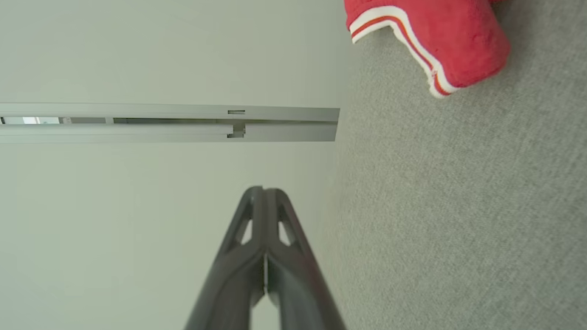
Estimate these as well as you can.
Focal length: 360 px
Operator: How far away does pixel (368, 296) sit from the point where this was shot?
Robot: 31.9 cm
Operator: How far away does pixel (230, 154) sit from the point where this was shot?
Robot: 70.8 cm
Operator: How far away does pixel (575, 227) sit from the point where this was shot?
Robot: 14.2 cm
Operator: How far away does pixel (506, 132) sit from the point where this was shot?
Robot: 17.1 cm
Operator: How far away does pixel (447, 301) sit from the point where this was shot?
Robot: 21.3 cm
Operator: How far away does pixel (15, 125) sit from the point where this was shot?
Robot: 57.2 cm
